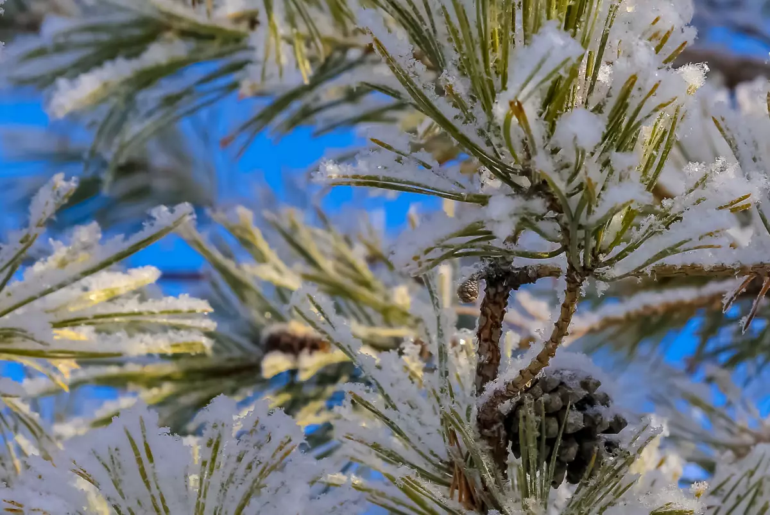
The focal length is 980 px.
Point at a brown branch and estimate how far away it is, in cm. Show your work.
Location: (527, 373)
Edges: (487, 442), (582, 277)
Apparent span = sqrt((582 - 487)^2 + (442 - 277)^2) = 190 px
Physical span ≈ 6.7 cm
Distance = focal length * physical span / apparent span = 980 * 6.7 / 190 = 34.6 cm
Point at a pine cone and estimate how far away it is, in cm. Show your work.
Location: (573, 422)
Edges: (532, 381), (599, 464)
Apparent span = sqrt((599 - 532)^2 + (464 - 381)^2) = 107 px
Physical span ≈ 4.1 cm
Distance = focal length * physical span / apparent span = 980 * 4.1 / 107 = 37.6 cm
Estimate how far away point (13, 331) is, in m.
0.408
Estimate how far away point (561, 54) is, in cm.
28.4
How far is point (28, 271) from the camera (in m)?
0.417
